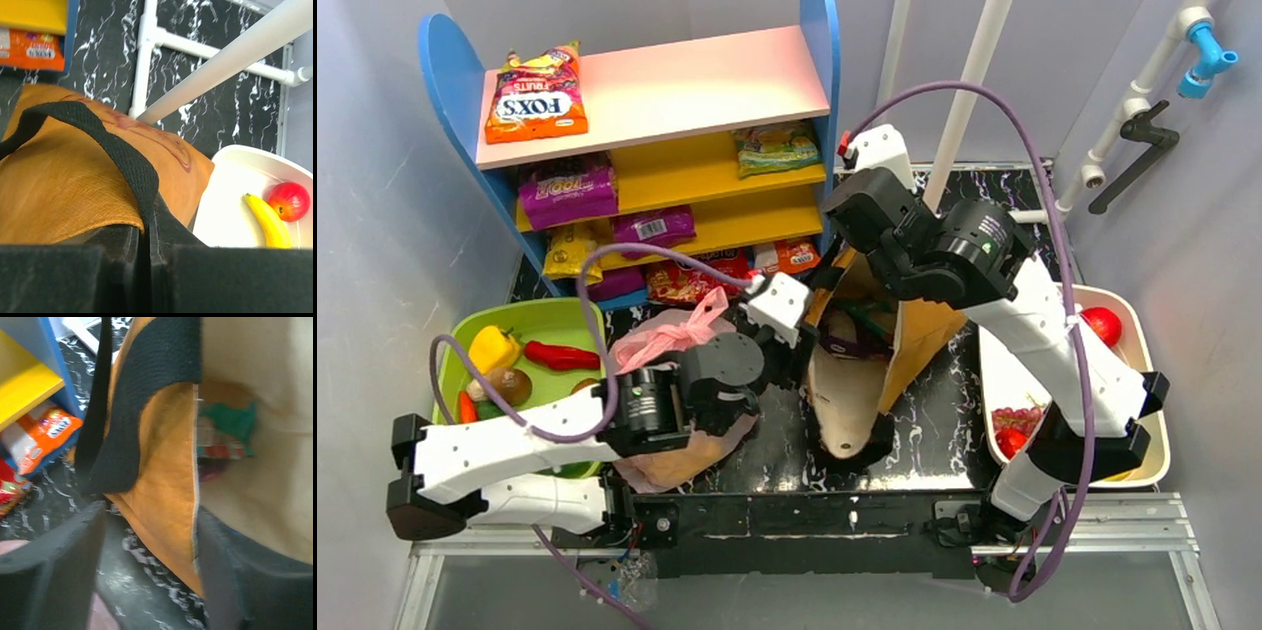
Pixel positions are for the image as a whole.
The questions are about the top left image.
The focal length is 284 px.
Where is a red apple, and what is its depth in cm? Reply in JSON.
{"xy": [288, 200], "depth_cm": 55.6}
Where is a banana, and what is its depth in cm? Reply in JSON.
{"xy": [267, 222], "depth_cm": 55.2}
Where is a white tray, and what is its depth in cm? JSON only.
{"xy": [237, 169], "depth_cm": 58.7}
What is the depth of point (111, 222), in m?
0.098
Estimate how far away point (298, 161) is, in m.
0.661
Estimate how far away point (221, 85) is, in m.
0.615
